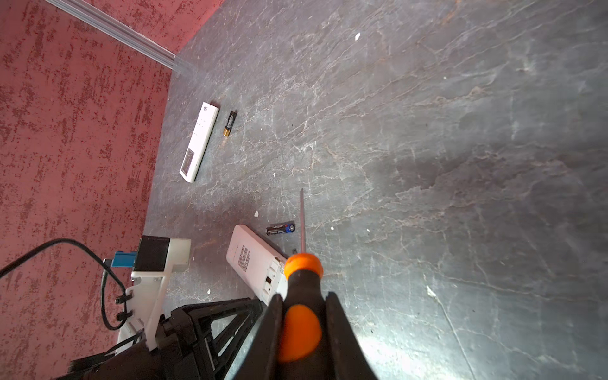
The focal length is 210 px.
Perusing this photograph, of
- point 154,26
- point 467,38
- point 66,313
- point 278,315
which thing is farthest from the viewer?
point 154,26

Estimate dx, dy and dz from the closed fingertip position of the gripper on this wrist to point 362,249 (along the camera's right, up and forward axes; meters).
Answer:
(0.058, -0.006, 0.103)

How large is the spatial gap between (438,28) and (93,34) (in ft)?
2.87

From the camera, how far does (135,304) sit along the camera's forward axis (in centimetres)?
21.2

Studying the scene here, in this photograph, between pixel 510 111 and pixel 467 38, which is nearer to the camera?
pixel 510 111

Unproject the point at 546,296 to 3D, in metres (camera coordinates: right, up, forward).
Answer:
(0.143, -0.061, 0.124)

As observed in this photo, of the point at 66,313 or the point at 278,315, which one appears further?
the point at 66,313

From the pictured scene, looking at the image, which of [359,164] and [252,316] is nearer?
[359,164]

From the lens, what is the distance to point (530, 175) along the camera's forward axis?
0.14 meters

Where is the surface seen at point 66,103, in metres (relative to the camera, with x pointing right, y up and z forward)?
(-0.615, 0.201, 0.561)

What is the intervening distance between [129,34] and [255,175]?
0.70 meters

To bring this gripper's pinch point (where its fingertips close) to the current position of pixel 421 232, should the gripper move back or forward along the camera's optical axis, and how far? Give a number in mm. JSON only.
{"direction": "forward", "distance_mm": 75}

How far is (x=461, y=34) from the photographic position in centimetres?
17.4

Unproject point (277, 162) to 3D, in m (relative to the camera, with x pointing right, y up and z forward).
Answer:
(-0.031, 0.028, 0.292)

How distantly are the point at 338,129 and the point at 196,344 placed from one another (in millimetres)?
242

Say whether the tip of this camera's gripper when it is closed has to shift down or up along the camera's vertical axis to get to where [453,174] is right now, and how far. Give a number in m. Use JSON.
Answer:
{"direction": "up", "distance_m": 0.058}

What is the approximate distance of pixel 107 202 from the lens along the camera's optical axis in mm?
612

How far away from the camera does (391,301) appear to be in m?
0.17

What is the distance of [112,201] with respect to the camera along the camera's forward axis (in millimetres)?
619

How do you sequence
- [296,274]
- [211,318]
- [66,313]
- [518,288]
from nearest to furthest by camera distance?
[296,274] < [518,288] < [211,318] < [66,313]

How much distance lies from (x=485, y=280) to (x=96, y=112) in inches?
34.52

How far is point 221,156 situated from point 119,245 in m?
0.50

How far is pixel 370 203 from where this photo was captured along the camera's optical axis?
20.1 cm

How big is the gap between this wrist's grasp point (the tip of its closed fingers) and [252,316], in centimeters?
18.4

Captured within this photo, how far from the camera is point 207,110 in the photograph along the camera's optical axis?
1.410ft

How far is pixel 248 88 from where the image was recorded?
37.5cm

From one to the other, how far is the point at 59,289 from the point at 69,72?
20.75 inches
